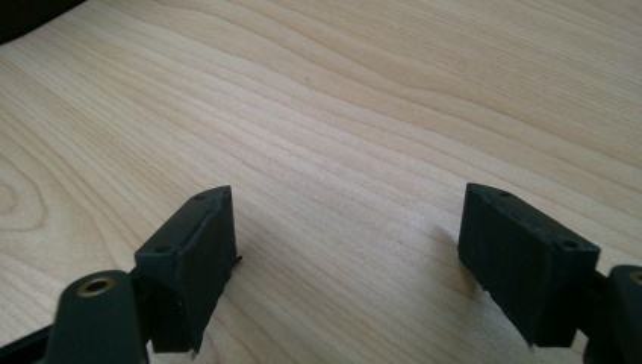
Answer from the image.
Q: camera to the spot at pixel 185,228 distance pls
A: It's about 0.068 metres away.
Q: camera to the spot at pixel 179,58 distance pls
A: It's about 0.150 metres away.
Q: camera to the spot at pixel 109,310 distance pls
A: It's about 0.052 metres away.
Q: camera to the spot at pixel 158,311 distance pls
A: It's about 0.061 metres away.
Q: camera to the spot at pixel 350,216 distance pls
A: It's about 0.111 metres away.
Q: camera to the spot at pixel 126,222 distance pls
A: It's about 0.110 metres away.
